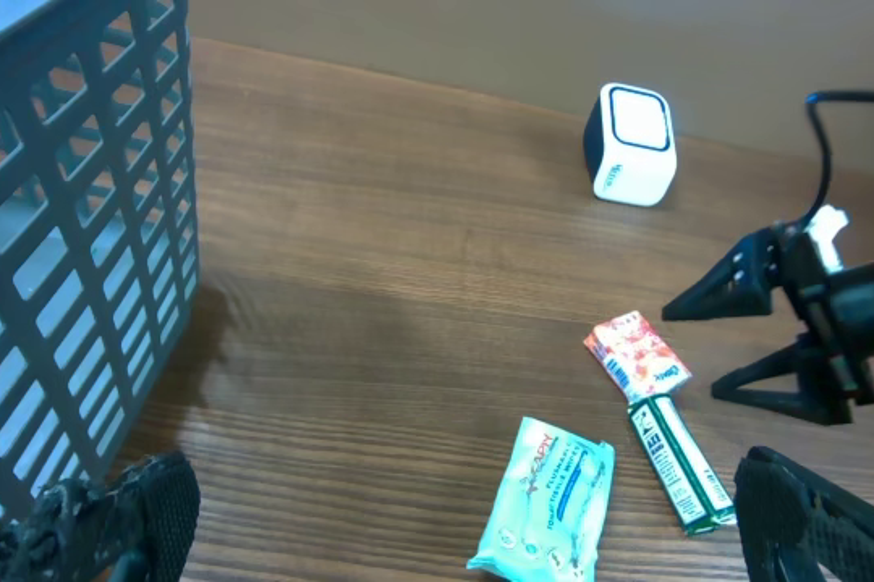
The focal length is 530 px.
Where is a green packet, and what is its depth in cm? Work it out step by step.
Pixel: (700, 500)
Endpoints: (659, 476), (702, 454)
Size in pixels = sqrt((702 - 659)^2 + (476 - 454)^2) = 48 px
Real size ≈ 3.4 cm
Depth = focal length * real size / size in pixels = 530 * 3.4 / 48 = 37.5 cm
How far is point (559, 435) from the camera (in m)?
0.36
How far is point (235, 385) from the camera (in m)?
0.36
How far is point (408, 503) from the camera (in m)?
0.34
